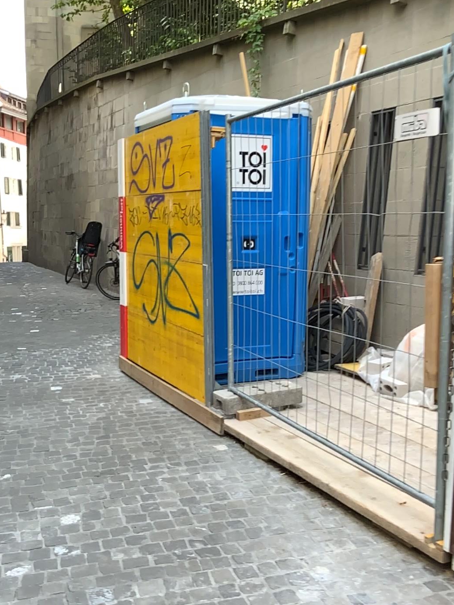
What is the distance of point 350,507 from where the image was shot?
11.0 feet

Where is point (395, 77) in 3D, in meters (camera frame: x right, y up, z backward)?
(0.70, 0.93, -2.96)

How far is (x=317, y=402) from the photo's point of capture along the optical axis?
4878 millimetres

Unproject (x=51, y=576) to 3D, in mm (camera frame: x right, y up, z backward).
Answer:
(-722, -1126, -2807)

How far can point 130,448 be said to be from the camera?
4359 mm

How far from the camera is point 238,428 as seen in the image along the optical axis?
4.41 metres

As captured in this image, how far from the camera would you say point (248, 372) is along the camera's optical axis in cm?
491

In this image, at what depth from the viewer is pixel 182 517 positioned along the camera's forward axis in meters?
3.38

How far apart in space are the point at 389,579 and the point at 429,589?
157 mm

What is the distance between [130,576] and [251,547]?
0.57 metres

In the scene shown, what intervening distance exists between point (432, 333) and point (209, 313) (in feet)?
7.25

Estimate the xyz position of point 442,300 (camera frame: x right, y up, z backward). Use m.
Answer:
(0.83, 0.01, -2.72)

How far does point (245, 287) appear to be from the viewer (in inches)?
190

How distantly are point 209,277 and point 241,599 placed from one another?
2495 millimetres

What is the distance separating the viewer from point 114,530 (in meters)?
3.24

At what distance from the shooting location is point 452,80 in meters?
2.62
